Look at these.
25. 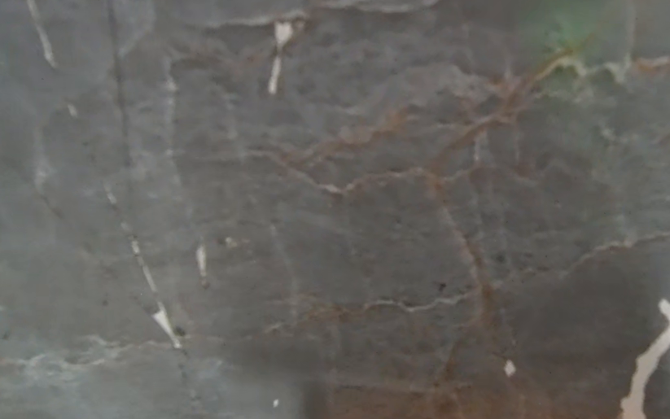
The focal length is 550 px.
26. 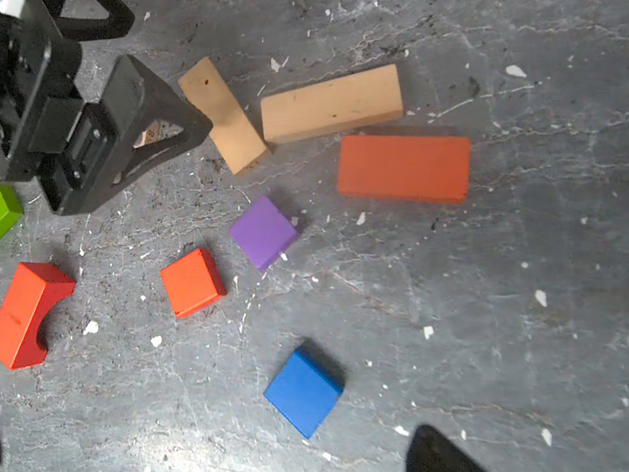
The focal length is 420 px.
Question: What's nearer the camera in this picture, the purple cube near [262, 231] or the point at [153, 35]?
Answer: purple cube near [262, 231]

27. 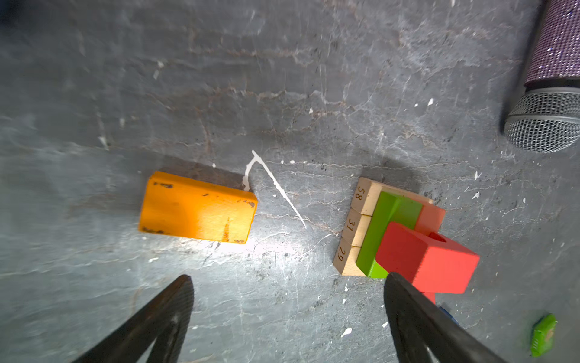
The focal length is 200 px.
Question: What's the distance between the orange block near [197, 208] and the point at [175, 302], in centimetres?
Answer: 4.4

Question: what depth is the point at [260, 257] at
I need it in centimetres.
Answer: 15.0

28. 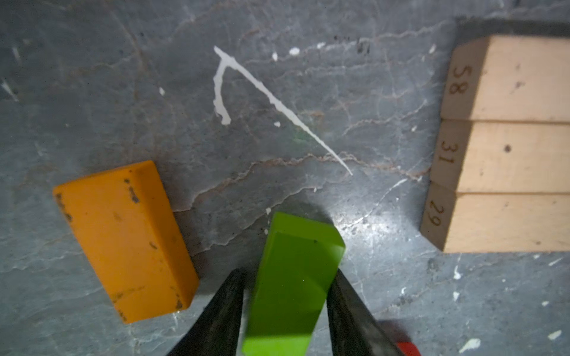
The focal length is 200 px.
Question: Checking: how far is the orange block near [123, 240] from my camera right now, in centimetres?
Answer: 7.2

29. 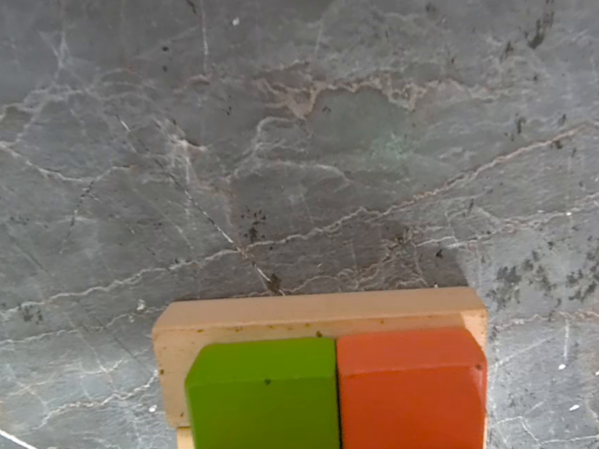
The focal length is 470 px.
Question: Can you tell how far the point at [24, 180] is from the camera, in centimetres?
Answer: 11.4

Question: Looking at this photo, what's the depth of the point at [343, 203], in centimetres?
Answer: 11.1

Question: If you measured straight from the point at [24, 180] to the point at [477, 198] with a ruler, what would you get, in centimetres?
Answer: 10.5

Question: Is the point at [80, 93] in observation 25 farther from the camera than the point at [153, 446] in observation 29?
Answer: no

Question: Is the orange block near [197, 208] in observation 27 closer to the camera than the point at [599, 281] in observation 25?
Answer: no

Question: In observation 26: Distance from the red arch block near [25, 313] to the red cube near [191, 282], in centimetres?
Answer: 11.7

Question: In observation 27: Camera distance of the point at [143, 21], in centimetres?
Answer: 9.7

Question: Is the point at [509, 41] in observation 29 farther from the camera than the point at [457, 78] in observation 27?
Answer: no

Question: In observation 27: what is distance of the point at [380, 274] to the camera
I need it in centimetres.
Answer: 15.4

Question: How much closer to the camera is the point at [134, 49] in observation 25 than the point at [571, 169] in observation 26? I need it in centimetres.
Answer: 15.7

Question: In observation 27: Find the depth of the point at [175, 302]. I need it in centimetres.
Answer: 8.0

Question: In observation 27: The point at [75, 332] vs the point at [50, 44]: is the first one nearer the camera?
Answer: no

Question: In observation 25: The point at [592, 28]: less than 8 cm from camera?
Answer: yes

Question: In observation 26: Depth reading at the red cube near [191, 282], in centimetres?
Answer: 24.3

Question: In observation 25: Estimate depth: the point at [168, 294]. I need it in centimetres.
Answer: 9.1

